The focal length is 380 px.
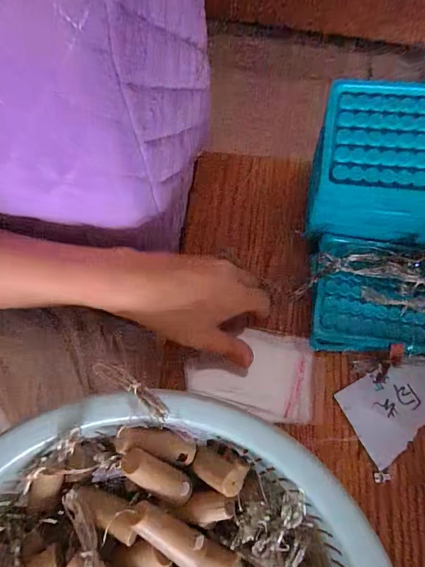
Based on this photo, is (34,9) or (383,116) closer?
(34,9)

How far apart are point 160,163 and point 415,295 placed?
0.230m

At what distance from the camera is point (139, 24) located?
21.6 centimetres

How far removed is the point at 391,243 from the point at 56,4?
28.9 centimetres

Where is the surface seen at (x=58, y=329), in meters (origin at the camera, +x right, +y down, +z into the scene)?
(-0.146, 0.045, 0.367)

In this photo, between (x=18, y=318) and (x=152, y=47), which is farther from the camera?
(x=18, y=318)

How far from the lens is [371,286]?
0.332 metres

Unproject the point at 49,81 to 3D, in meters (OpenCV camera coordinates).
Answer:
(-0.077, -0.095, 0.198)

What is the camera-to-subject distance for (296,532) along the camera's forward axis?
0.232 metres

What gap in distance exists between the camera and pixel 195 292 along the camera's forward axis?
276 millimetres

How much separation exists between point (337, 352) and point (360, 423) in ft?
0.210

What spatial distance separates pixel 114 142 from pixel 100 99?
0.027 m

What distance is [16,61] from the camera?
0.643 feet

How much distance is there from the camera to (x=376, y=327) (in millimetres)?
327

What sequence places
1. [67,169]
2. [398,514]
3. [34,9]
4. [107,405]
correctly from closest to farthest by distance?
[34,9]
[107,405]
[67,169]
[398,514]

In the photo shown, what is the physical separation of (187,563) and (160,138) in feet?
0.899

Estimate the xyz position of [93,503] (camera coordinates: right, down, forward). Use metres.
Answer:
(-0.075, 0.139, 0.231)

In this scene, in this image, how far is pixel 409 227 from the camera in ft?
1.041

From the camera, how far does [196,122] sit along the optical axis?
376 millimetres

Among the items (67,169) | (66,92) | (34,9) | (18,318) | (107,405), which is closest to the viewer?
(34,9)

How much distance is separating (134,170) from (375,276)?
21.5 cm

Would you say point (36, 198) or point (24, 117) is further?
point (36, 198)

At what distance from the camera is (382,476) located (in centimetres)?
30.1
